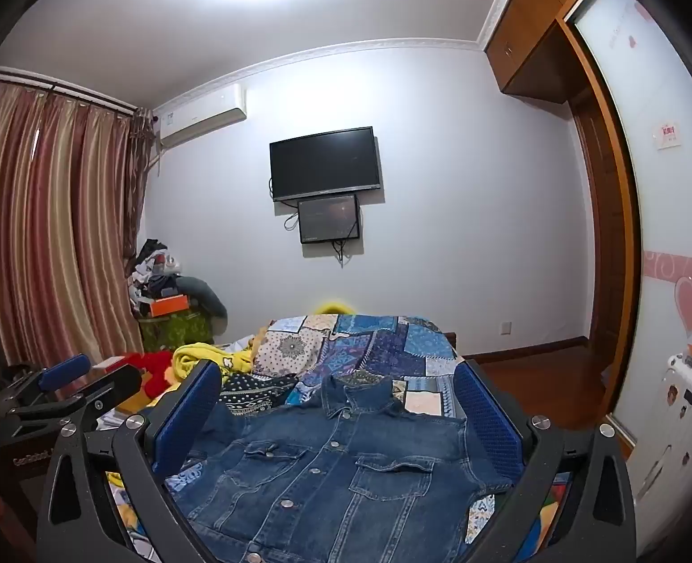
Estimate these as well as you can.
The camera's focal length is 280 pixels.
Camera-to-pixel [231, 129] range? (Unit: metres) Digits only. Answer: 1.86
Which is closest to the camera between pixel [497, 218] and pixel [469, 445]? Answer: pixel [469, 445]
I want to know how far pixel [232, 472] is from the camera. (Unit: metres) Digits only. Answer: 0.38
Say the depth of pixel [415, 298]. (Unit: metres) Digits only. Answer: 1.87
